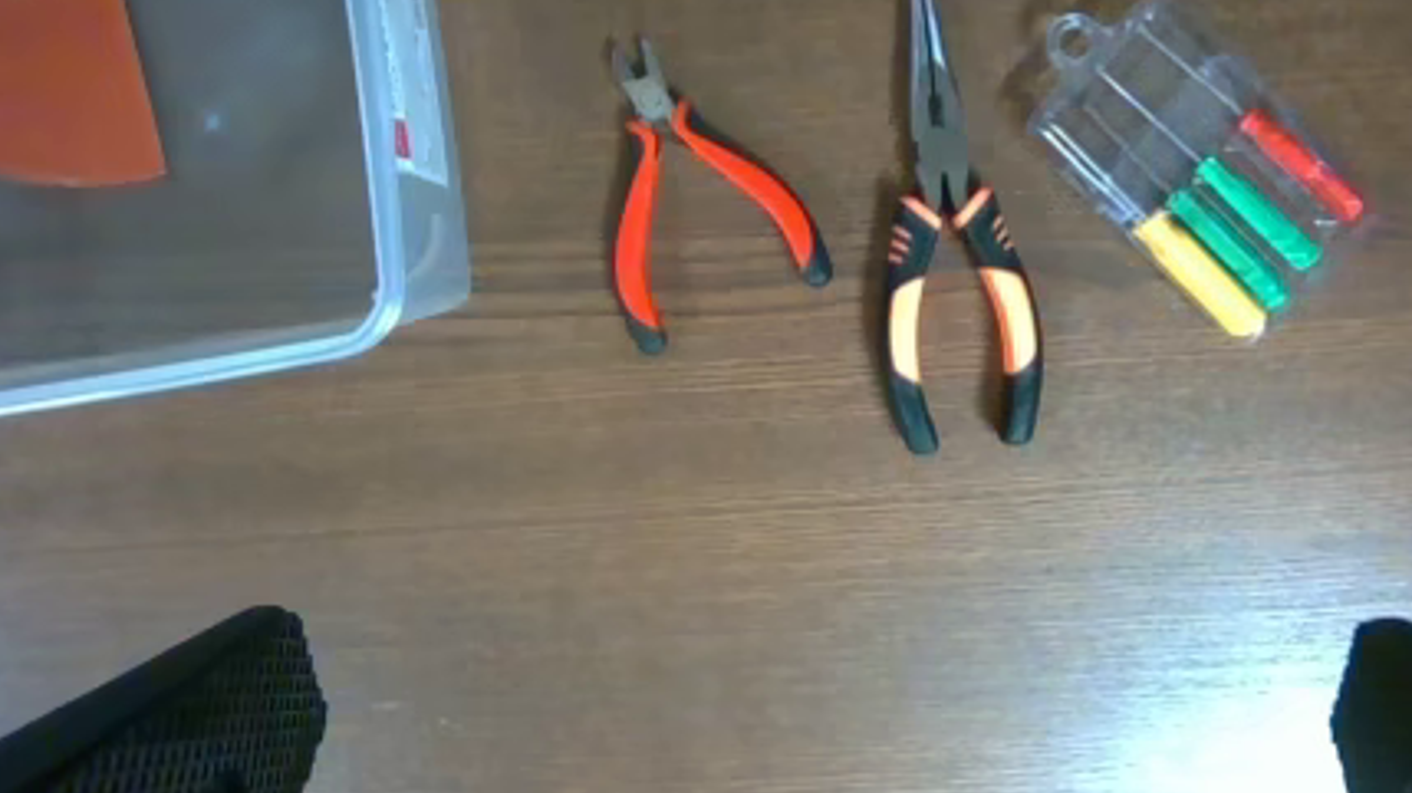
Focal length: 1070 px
### The pliers at pixel (x=656, y=103) stays where it is. Does the screwdriver pack at pixel (x=1189, y=159) need to be moved left or right to reach it? Format: JSON
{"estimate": "left"}

### Does the screwdriver pack at pixel (x=1189, y=159) have a width below 0.05 metres? Format: JSON
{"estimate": false}

